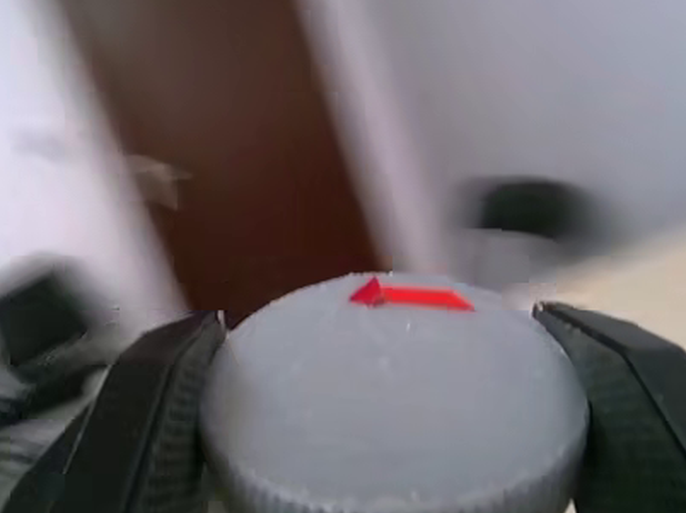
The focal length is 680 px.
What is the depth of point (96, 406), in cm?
7.1
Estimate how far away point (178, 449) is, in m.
0.075
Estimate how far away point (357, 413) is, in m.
0.082
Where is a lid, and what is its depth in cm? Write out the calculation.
Pixel: (393, 421)
Edge pixels: (200, 412), (584, 444)
Span in the image = sqrt((584 - 200)^2 + (444 - 412)^2) = 385 px
Real span ≈ 4.6 cm
Distance = focal length * real span / span in the image = 680 * 4.6 / 385 = 8.1 cm
